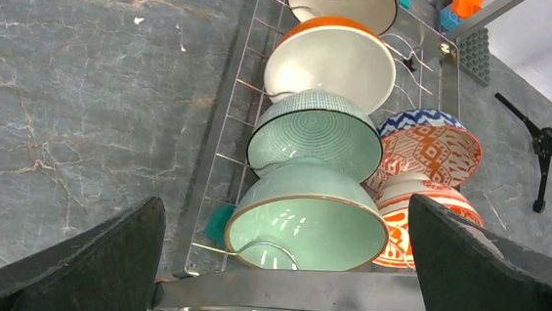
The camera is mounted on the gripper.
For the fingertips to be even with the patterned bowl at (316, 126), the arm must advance 14.0 cm.
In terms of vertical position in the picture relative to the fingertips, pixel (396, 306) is further down.
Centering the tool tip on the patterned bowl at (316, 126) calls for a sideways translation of 2.3 cm to the right.
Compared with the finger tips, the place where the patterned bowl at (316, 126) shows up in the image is higher.
